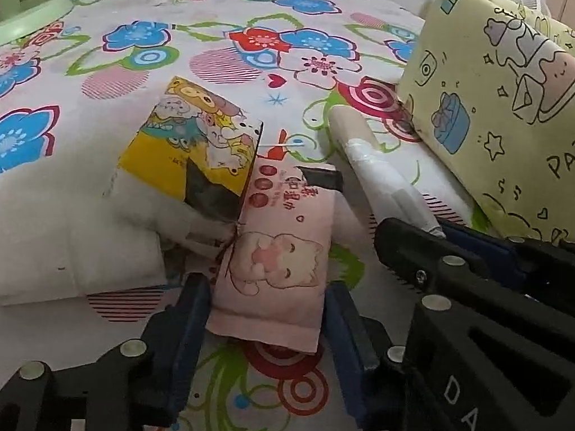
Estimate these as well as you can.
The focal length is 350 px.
1. If detections are sorted by top-left-origin y in ascending order, which comes first, the yellow cartoon tissue pack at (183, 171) or the pink pouch?
The yellow cartoon tissue pack.
2. If this photo were rotated 180 degrees, would the yellow cartoon tissue pack end up left of centre?
No.
3. If the yellow cartoon tissue pack is pushed straight away from the pink pouch, which way does the yellow cartoon tissue pack slide in the image, right or left?
Left.
